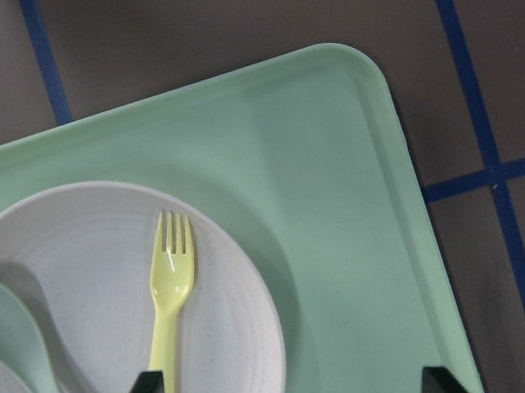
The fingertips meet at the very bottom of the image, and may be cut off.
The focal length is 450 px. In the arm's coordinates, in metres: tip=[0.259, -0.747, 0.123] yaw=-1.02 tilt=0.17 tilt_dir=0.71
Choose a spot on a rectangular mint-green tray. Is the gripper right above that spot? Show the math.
Rectangular mint-green tray: pixel (286, 146)
Spot straight below the gripper: (285, 337)
Error right in the picture ~ 0.004 m
Error up in the picture ~ 0.107 m
Picture right, in the arm's axes = (cos(yaw), sin(yaw)) = (cos(-1.02), sin(-1.02)) = (0.523, -0.852)
Picture up, in the arm's axes = (-sin(yaw), cos(yaw)) = (0.852, 0.523)
Move = error right * picture right + error up * picture up = 0.004 * (0.523, -0.852) + 0.107 * (0.852, 0.523) = (0.093, 0.053) m
Goal = tip + move = (0.259, -0.747) + (0.093, 0.053) = (0.352, -0.694) m
Distance to move = sqrt(0.093**2 + 0.053**2) = 0.107 m
Lined up (within 0.02 m)? 0.107 >= 0.02, so no
